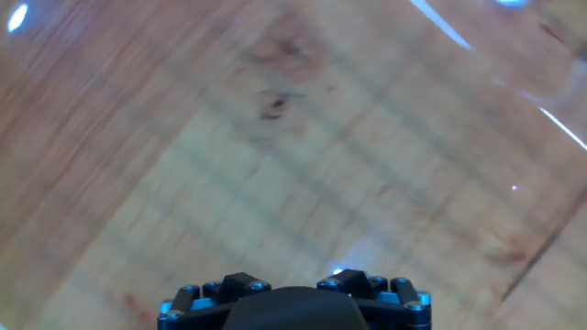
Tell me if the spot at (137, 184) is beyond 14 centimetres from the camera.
yep
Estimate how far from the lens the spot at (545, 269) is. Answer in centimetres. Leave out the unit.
32.3
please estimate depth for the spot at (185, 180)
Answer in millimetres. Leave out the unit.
305
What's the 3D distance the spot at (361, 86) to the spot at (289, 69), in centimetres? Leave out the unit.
5.5
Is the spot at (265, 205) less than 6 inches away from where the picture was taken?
nope
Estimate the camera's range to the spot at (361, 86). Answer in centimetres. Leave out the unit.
30.5
